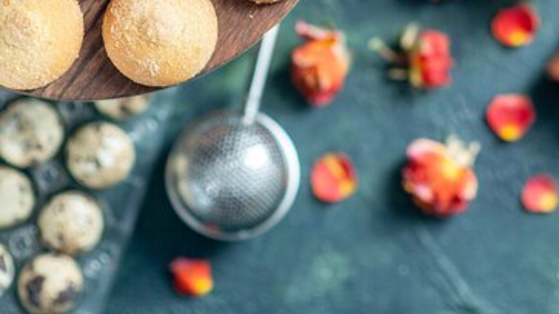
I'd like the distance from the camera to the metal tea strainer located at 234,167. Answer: 77.1 cm.
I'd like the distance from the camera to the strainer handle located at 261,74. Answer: 77.5 cm.
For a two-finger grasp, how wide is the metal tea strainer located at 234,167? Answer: 5.5 cm.
